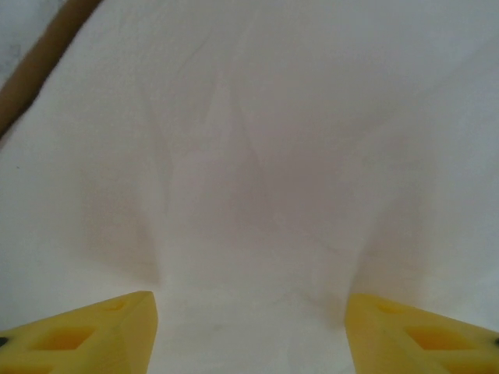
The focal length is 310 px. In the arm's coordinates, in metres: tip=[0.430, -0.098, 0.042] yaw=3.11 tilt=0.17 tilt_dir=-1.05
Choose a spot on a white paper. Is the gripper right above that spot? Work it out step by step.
White paper: pixel (255, 161)
Spot straight below the gripper: (251, 305)
Offset right in the picture ≈ 0.002 m
Offset up in the picture ≈ 0.046 m
Picture right, in the arm's axes = (cos(yaw), sin(yaw)) = (cos(3.11), sin(3.11)) = (-1.000, 0.032)
Picture up, in the arm's axes = (-sin(yaw), cos(yaw)) = (-0.032, -1.000)
Move = offset right · picture right + offset up · picture up = 0.002 · (-1.000, 0.032) + 0.046 · (-0.032, -1.000) = (-0.003, -0.046) m
Goal = tip + move = (0.430, -0.098) + (-0.003, -0.046) = (0.427, -0.144) m
Length of the move = √((-0.003)² + (-0.046)²) = 0.046 m
Lined up (within 0.02 m)? 0.046 ≥ 0.02, so no
